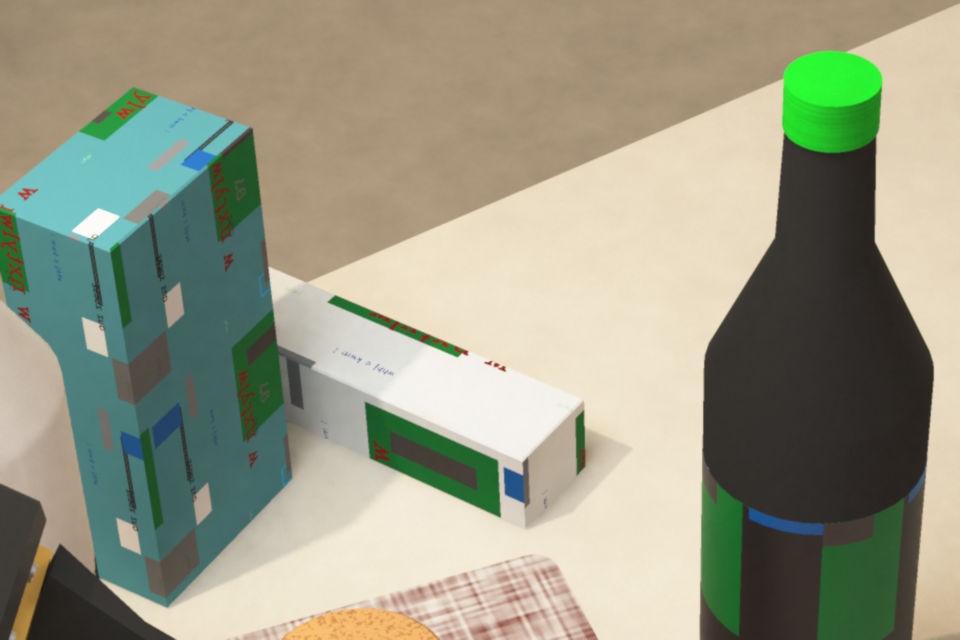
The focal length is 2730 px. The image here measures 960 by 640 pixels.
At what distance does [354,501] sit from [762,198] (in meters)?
0.273

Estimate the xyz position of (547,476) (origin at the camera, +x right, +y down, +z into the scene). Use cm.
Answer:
(2.8, 6.4, 111.9)

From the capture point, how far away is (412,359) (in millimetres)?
1146

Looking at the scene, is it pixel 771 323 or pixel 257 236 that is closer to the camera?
pixel 771 323

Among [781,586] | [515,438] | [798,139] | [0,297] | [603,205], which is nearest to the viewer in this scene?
[798,139]

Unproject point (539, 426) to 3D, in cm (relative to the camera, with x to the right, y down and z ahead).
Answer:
(2.4, 4.3, 111.0)

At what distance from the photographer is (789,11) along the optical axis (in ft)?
10.054

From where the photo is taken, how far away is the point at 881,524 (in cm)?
90.7

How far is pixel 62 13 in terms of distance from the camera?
10.244 ft

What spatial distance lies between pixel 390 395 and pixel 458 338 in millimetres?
95

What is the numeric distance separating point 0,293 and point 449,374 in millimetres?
1657

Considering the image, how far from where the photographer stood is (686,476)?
1.140 metres

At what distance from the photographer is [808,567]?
0.912 metres

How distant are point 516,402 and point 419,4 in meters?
2.025

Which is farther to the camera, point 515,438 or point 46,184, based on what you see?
point 515,438

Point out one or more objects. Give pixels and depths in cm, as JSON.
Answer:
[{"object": "bottle", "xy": [817, 397], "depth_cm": 87.3}]

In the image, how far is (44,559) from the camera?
68.3 centimetres

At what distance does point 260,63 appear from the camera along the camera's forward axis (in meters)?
3.027
